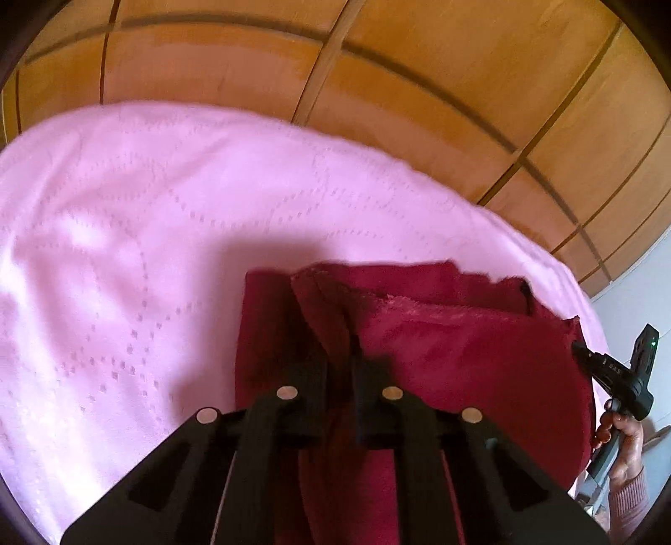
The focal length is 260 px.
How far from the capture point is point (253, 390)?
0.111 metres

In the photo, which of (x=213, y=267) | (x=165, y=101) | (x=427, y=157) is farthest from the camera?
(x=427, y=157)

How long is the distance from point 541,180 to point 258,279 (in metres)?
0.572

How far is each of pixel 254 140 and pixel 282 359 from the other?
223 mm

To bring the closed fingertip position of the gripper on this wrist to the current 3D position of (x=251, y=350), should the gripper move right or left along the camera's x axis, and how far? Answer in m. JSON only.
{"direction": "left", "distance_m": 0.040}

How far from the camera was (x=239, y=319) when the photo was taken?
14.0cm

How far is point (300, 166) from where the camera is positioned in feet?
0.778

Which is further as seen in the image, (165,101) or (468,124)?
(468,124)

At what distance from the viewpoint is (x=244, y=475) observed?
1.79 inches

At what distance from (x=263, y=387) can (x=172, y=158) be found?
207mm

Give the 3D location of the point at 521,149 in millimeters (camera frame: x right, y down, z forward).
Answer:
(346, -240, 333)

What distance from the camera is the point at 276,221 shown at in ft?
0.626

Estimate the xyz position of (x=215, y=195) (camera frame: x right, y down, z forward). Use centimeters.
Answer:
(-9.2, -6.6, 17.9)

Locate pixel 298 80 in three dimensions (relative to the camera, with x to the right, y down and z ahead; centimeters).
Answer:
(-4.8, -27.5, 27.5)

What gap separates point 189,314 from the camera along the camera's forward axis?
128 mm

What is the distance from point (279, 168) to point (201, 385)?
195 millimetres

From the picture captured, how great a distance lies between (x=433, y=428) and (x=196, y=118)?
0.327 m

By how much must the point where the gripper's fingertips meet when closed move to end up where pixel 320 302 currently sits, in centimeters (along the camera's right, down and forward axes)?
(-0.6, -2.4, -0.6)

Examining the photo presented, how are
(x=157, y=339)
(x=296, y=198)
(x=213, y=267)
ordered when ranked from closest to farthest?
(x=157, y=339) → (x=213, y=267) → (x=296, y=198)

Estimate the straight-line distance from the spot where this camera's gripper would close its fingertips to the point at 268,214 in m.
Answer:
0.116

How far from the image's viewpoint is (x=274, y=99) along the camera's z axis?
0.297 meters

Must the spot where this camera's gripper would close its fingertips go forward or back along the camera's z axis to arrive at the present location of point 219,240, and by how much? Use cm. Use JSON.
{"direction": "forward", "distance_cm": 3.1}

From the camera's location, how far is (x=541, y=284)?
0.373 metres

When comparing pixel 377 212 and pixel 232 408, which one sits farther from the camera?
pixel 377 212

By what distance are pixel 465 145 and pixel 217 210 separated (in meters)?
0.397

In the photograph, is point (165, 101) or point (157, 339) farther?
point (165, 101)

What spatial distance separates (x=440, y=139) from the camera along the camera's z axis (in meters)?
0.348
